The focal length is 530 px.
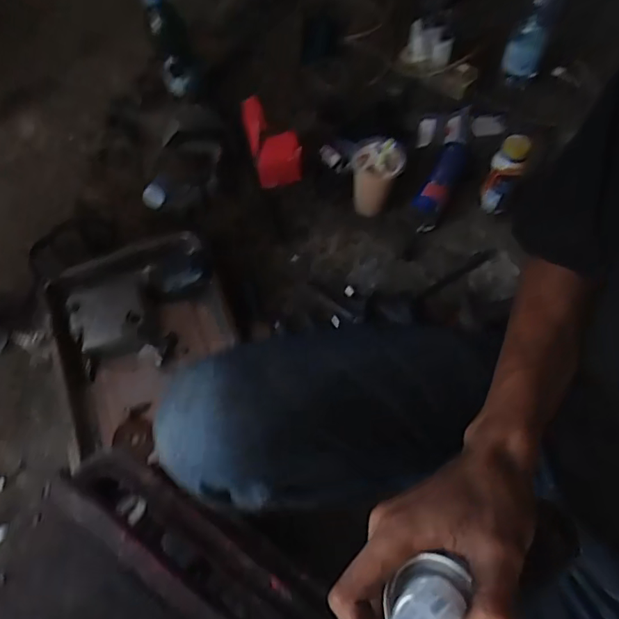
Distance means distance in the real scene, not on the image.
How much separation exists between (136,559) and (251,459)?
0.564 feet

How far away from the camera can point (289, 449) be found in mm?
367

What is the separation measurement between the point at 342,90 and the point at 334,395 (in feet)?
2.468

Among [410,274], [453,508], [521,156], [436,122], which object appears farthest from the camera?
[436,122]

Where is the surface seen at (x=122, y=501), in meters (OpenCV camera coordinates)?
(-0.173, 0.178, 0.488)

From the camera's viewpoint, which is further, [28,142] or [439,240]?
[28,142]

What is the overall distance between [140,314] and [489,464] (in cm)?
59.5

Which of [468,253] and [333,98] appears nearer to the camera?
[468,253]

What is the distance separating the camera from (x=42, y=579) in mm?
438

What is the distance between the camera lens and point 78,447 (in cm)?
72.8

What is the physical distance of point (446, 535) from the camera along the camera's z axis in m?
0.286

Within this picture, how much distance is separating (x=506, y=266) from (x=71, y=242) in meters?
0.719

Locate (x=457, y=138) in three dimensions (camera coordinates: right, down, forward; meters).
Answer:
(0.255, -0.294, 0.904)

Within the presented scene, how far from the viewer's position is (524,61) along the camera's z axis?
3.106 feet

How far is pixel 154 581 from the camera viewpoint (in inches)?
17.07

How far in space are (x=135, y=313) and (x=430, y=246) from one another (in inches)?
18.75

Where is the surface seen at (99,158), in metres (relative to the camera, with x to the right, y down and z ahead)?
(-0.366, -0.263, 0.921)

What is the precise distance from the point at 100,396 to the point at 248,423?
51.8 cm

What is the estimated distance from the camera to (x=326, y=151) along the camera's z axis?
0.912m

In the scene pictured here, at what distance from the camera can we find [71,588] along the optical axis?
434mm

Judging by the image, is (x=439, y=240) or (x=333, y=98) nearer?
(x=439, y=240)

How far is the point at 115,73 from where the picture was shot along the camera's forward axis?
1013mm

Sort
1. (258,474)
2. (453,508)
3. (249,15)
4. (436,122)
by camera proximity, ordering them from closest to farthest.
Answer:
(453,508), (258,474), (436,122), (249,15)
